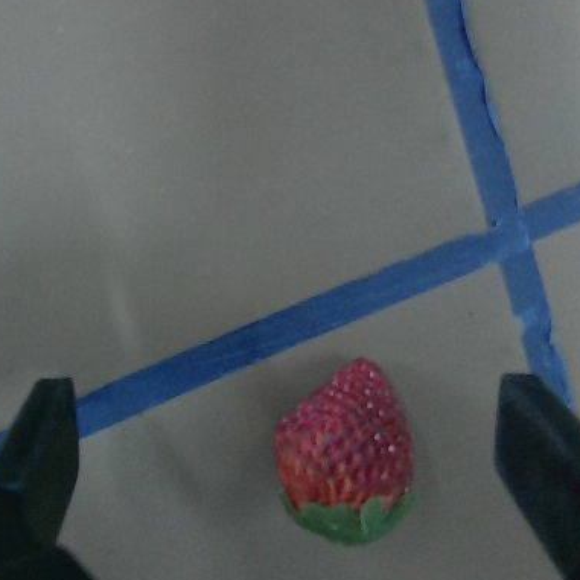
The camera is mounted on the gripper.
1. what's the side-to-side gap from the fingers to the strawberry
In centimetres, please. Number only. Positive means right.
1.1
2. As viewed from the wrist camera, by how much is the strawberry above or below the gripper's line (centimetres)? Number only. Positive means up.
-0.6
